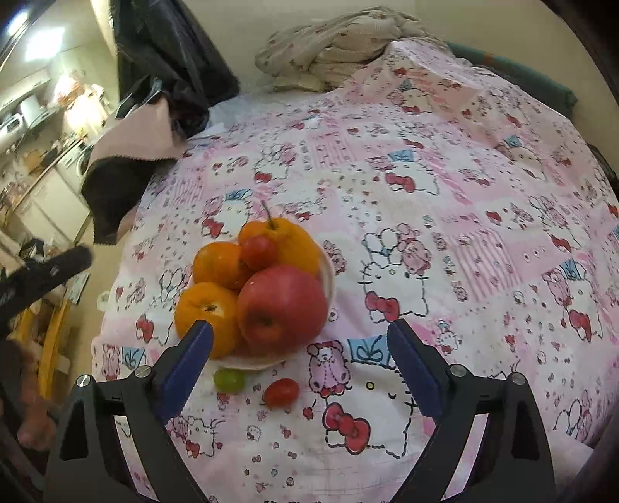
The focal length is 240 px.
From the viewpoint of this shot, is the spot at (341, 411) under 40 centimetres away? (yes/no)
Yes
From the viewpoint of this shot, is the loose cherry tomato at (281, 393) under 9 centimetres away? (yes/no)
No
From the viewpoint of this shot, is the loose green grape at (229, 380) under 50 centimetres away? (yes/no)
Yes
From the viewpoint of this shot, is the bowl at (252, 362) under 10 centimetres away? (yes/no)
No
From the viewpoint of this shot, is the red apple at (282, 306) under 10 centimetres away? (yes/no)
No
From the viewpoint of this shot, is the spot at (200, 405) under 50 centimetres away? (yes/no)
Yes
